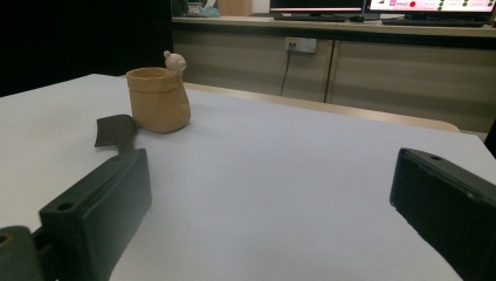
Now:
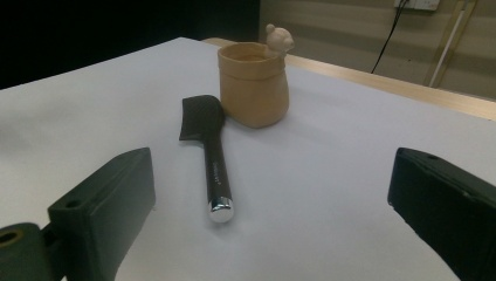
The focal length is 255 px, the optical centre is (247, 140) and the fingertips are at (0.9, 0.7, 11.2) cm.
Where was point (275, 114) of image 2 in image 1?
[179, 119]
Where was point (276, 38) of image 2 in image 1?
[172, 60]
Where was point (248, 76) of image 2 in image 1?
[153, 90]
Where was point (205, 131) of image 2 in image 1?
[119, 138]
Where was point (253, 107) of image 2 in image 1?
[159, 114]
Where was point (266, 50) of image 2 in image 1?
[166, 71]
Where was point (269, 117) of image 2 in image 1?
[174, 122]
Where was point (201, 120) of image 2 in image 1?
[115, 131]
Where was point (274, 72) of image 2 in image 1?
[174, 85]
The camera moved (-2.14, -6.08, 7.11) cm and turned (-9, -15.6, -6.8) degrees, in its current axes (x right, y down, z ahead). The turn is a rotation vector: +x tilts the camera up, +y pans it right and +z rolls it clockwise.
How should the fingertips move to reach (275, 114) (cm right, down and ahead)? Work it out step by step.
Same point in image 1: (179, 119)
Lens distortion: small
Without the rotation = (179, 119) rotated by (9, 15.6, 6.8) degrees = (254, 75)
Parallax in y = 75 - 114 = -39 px
Pixels from centre = 75 - 140 = -65 px
Depth = (focal length * move down - pixels from centre * move ahead) / parallax = (255 * (-6.08) - (-65) * 7.11) / (-39) = (-1550.4 - (-462.15)) / (-39) = -1088.25 / (-39) = 27.9 cm
Right of the camera = (x - centre x) * depth / focal length = (275 - 247) * 27.9 / 255 = 3.1 cm
Down from the camera = (y - centre y) * depth / focal length = (114 - 140) * 27.9 / 255 = -2.8 cm
Offset = (right, down, depth) - fingertips = (3.1, -2.8, 27.9) - (0.9, 0.7, 11.2) = (2.2, -3.5, 16.7) cm
Is that point where the fingertips would close? no
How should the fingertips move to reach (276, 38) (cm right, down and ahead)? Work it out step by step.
Same point in image 1: (172, 60)
Lens distortion: small
Without the rotation = (172, 60) rotated by (9, 15.6, 6.8) degrees = (254, 13)
Parallax in y = 13 - 38 = -25 px
Pixels from centre = 13 - 140 = -127 px
Depth = (focal length * move down - pixels from centre * move ahead) / parallax = (255 * (-6.08) - (-127) * 7.11) / (-25) = (-1550.4 - (-902.97)) / (-25) = -647.43 / (-25) = 25.9 cm
Right of the camera = (x - centre x) * depth / focal length = (276 - 247) * 25.9 / 255 = 2.9 cm
Down from the camera = (y - centre y) * depth / focal length = (38 - 140) * 25.9 / 255 = -10.4 cm
Offset = (right, down, depth) - fingertips = (2.9, -10.4, 25.9) - (0.9, 0.7, 11.2) = (2.0, -11.1, 14.7) cm
Is that point where the fingertips would close? no
